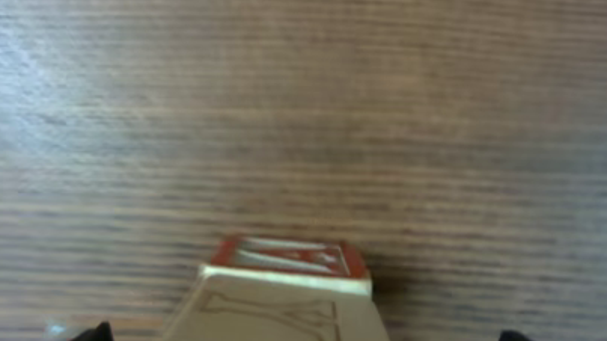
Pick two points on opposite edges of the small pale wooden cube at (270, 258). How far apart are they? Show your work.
Actual size ~ 2.9 cm
Endpoints: (217, 252), (367, 270)
Size in pixels = sqrt((367 - 217)**2 + (270 - 252)**2) = 151 px
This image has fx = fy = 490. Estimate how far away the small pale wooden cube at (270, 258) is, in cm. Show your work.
Depth = focal length * actual size / size in pixels = 490 * 2.9 / 151 = 9.4 cm
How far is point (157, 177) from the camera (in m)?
0.12
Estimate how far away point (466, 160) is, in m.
0.11
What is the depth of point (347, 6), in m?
0.11
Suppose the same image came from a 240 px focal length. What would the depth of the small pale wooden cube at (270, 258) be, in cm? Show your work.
Depth = focal length * actual size / size in pixels = 240 * 2.9 / 151 = 4.6 cm
